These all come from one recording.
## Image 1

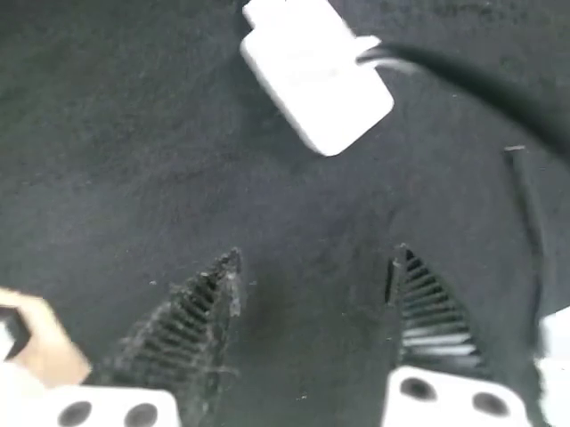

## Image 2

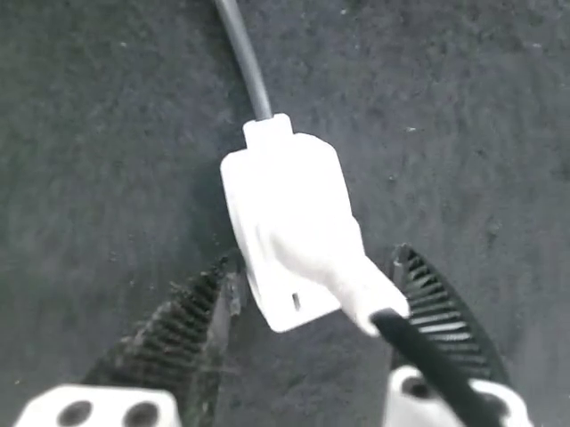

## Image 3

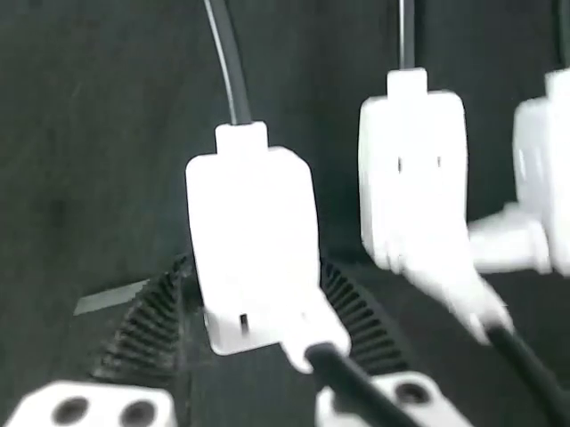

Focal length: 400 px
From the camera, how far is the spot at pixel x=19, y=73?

13.0 cm

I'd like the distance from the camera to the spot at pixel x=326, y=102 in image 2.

11.4 cm

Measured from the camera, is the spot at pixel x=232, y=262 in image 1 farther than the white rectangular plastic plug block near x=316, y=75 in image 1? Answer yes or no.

No

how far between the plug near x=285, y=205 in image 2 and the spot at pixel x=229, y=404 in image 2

9.6 cm

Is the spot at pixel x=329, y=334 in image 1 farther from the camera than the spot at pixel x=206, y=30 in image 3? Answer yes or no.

Yes

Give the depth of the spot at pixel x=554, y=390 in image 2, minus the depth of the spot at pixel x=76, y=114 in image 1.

7.4 cm

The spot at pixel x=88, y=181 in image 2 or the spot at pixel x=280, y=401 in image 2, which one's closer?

The spot at pixel x=88, y=181 in image 2

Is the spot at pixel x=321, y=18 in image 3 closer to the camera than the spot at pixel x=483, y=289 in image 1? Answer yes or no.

Yes

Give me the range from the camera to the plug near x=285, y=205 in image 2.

10.1 cm

